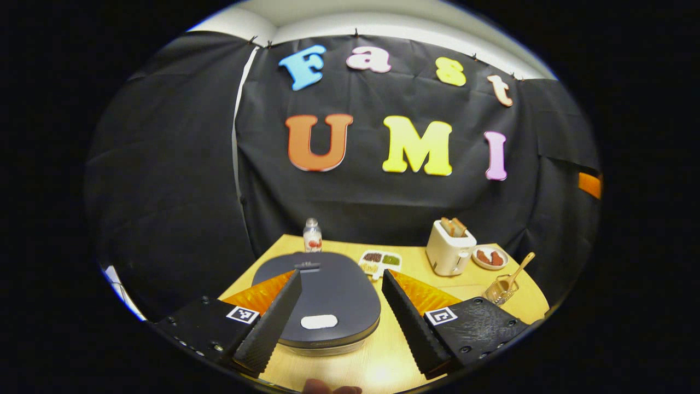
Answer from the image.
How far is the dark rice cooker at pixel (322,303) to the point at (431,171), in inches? 29.6 inches.
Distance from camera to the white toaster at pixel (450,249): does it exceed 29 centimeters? Yes.
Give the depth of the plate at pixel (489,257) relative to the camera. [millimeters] 532 millimeters.
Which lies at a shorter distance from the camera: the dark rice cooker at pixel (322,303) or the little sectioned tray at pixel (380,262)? The dark rice cooker.
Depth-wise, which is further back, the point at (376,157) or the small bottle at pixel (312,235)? The point at (376,157).
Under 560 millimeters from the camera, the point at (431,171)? No.
